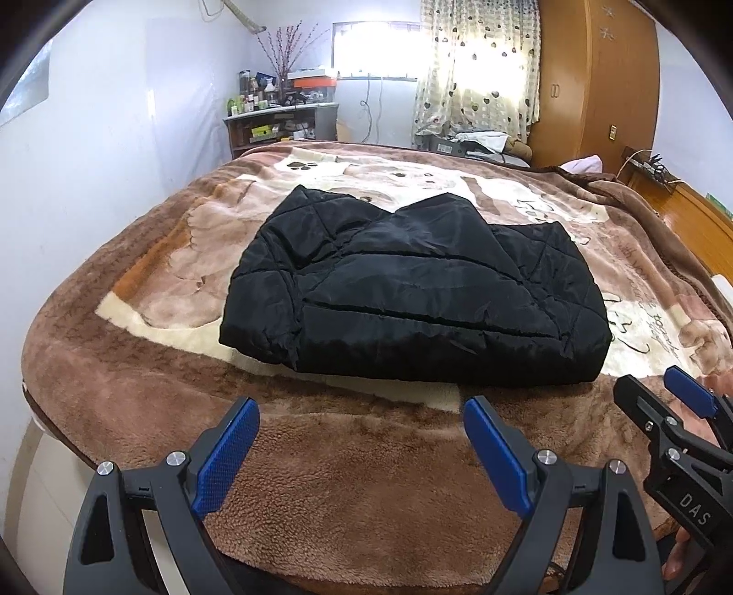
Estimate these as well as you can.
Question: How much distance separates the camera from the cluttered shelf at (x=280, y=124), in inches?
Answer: 62in

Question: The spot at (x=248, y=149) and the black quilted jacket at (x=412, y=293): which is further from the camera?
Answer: the spot at (x=248, y=149)

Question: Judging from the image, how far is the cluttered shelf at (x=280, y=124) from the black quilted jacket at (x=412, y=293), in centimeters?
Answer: 196cm

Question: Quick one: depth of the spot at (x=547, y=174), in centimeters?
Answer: 107cm

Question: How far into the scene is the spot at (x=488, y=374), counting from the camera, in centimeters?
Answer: 29cm

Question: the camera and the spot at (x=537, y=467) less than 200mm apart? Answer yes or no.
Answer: yes

